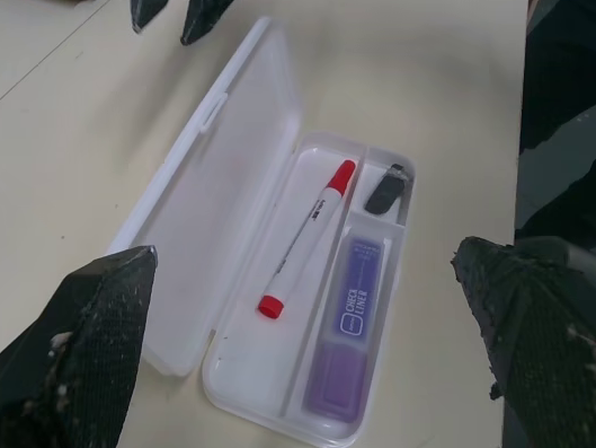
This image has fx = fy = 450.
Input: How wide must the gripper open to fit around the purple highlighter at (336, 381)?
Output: About 2.7 cm.
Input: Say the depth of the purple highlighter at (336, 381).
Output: About 22.5 cm.
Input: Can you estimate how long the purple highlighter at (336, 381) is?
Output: About 10.5 cm.
